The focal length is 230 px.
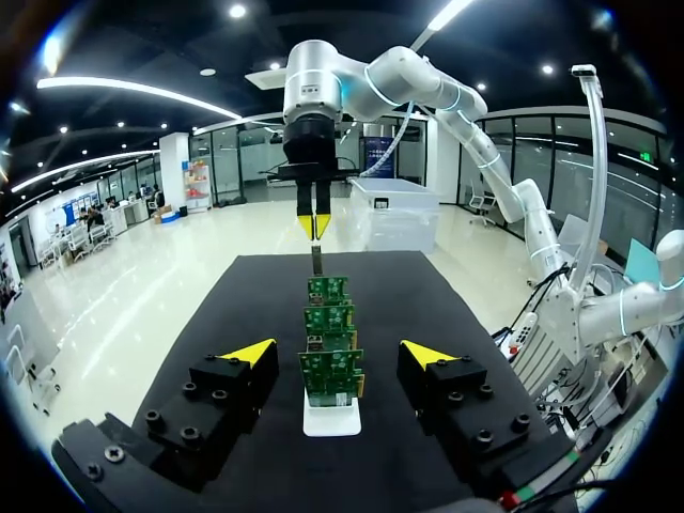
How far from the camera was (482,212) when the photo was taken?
14.730ft

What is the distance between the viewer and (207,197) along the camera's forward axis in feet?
15.571

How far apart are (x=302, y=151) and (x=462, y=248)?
3.204m

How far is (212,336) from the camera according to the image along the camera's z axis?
0.407 metres

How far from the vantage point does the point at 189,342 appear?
1.235ft

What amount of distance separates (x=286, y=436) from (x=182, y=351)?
288mm

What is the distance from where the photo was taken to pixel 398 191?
2.292 metres

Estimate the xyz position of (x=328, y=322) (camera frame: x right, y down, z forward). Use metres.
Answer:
(-0.021, 0.081, 0.287)

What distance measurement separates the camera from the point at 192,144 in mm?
4482

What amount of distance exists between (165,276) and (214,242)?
106.9cm

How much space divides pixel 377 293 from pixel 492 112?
16.980 ft

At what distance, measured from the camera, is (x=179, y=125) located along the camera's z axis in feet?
12.662

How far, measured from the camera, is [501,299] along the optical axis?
1.790m

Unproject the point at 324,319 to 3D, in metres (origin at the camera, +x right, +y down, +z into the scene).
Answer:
(-0.026, 0.076, 0.284)

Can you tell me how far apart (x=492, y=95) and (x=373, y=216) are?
139.37 inches

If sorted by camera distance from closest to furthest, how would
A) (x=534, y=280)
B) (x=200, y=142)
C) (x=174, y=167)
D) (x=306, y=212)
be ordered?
1. (x=306, y=212)
2. (x=534, y=280)
3. (x=174, y=167)
4. (x=200, y=142)

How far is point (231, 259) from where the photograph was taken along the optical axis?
2.553 metres

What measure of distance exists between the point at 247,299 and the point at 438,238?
10.671 feet

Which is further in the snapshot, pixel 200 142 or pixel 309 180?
pixel 200 142

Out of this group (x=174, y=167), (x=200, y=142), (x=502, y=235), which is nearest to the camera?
(x=502, y=235)

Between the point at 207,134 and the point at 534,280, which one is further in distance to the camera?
the point at 207,134

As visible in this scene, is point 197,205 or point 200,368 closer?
point 200,368

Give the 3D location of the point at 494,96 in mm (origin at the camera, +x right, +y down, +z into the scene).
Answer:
(2783, -3035, 2626)
